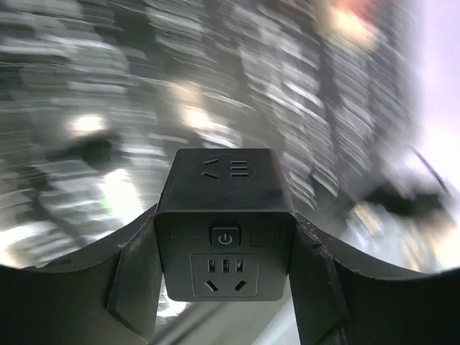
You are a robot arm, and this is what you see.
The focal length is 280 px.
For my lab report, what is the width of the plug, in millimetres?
56 mm
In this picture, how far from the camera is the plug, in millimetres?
113 mm
